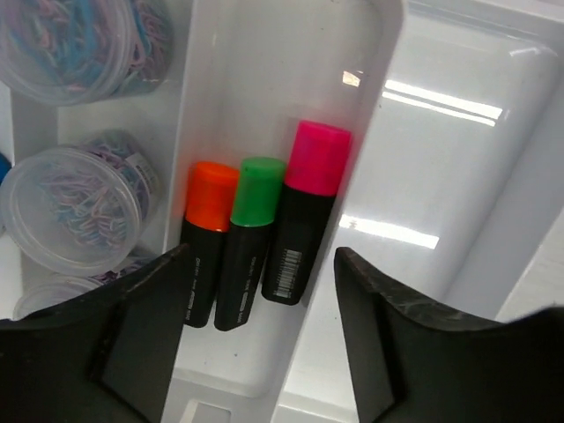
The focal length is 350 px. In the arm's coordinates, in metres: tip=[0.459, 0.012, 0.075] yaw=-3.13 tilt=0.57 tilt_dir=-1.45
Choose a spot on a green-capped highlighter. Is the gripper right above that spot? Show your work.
Green-capped highlighter: at (261, 178)
Going straight down, the gripper lands at: (270, 225)
Offset right in the picture ~ -0.004 m
Offset up in the picture ~ 0.026 m
Picture right, in the arm's axes = (cos(yaw), sin(yaw)) = (cos(-3.13), sin(-3.13)) = (-1.000, -0.012)
Picture up, in the arm's axes = (-sin(yaw), cos(yaw)) = (0.012, -1.000)
Move = offset right * picture right + offset up * picture up = -0.004 * (-1.000, -0.012) + 0.026 * (0.012, -1.000) = (0.004, -0.026) m
Goal = tip + move = (0.459, 0.012) + (0.004, -0.026) = (0.463, -0.014) m
Length of the move = sqrt(0.004**2 + (-0.026)**2) = 0.026 m
Lined up (within 0.02 m)? 0.026 >= 0.02, so no
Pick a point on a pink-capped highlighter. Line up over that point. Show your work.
Pink-capped highlighter: at (322, 145)
Going straight down, the gripper lands at: (270, 225)
Offset right in the picture ~ 0.025 m
Offset up in the picture ~ 0.042 m
Picture right, in the arm's axes = (cos(yaw), sin(yaw)) = (cos(-3.13), sin(-3.13)) = (-1.000, -0.012)
Picture up, in the arm's axes = (-sin(yaw), cos(yaw)) = (0.012, -1.000)
Move = offset right * picture right + offset up * picture up = 0.025 * (-1.000, -0.012) + 0.042 * (0.012, -1.000) = (-0.024, -0.042) m
Goal = tip + move = (0.459, 0.012) + (-0.024, -0.042) = (0.435, -0.030) m
Length of the move = sqrt((-0.024)**2 + (-0.042)**2) = 0.048 m
Lined up before moving (within 0.02 m)? 0.048 >= 0.02, so no
